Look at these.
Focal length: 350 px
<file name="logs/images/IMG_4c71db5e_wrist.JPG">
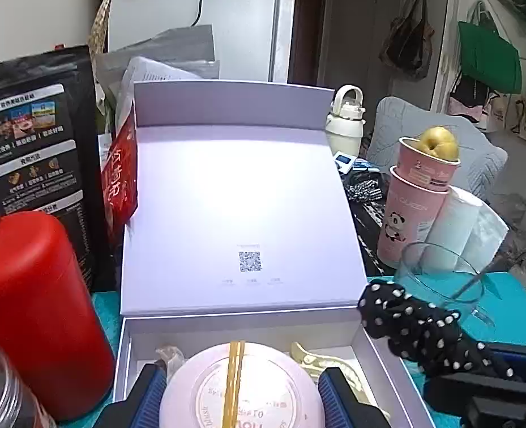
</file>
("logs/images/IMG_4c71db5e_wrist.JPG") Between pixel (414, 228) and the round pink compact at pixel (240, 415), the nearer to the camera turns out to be the round pink compact at pixel (240, 415).
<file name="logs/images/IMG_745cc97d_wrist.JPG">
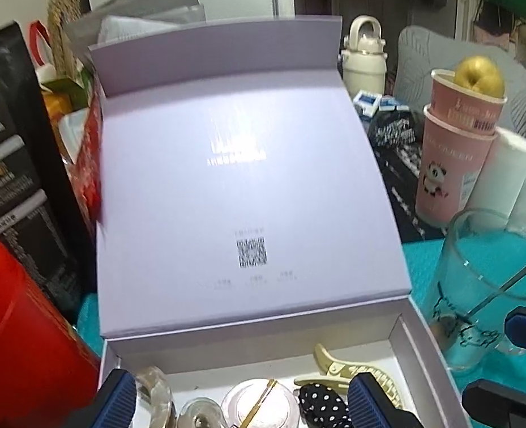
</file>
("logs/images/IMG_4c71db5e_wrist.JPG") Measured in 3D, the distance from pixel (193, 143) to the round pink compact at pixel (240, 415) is 317 millimetres.
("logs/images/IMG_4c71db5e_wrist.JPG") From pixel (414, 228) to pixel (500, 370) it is 353 millimetres.
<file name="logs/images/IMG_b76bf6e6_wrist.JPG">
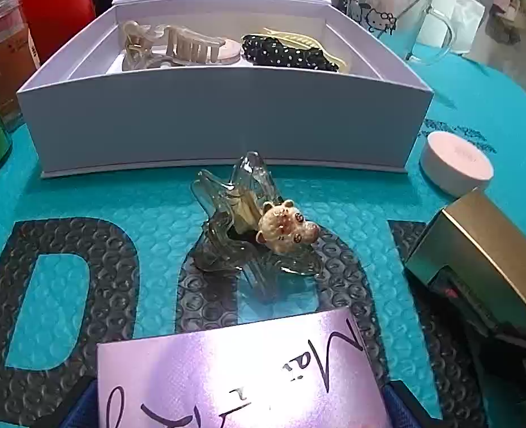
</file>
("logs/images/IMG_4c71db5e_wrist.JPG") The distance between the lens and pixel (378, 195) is 684 millimetres.
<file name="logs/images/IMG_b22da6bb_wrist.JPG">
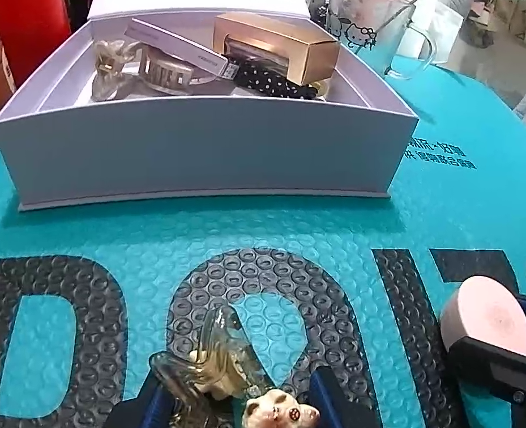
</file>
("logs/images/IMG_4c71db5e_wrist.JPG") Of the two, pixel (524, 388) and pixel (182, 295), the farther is pixel (182, 295).
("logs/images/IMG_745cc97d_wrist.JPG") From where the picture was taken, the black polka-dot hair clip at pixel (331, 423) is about 190 millimetres away.
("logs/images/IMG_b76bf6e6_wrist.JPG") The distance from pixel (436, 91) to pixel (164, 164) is 302 millimetres.
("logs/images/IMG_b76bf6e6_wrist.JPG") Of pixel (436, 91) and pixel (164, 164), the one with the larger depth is pixel (436, 91).
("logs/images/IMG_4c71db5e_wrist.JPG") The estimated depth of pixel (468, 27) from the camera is 1430 millimetres.
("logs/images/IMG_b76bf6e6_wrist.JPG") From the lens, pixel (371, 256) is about 156 millimetres away.
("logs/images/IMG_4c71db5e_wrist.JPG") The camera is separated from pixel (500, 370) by 104 millimetres.
